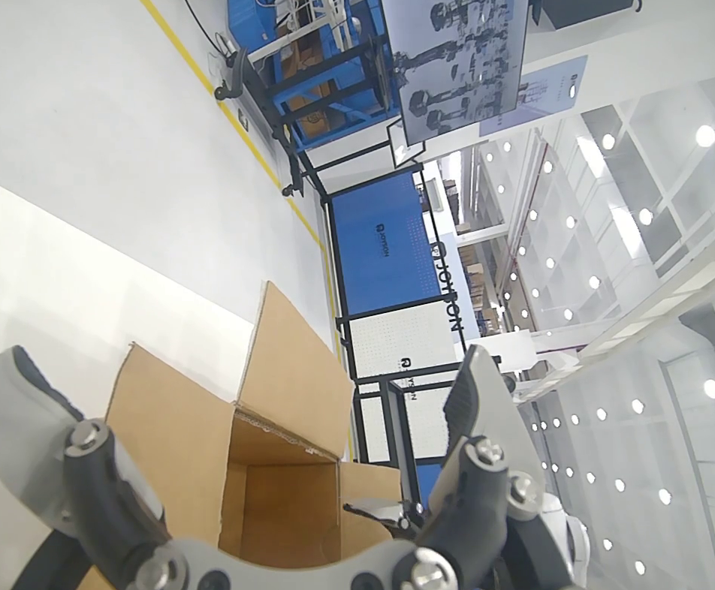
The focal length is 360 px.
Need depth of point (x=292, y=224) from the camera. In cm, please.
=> The depth is 293.8 cm.
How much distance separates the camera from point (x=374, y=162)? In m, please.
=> Somewhere near 3.775 m.
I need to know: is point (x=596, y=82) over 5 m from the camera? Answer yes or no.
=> no
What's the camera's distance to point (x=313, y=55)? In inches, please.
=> 112.4 in.
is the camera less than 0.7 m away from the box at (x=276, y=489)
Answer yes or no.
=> yes
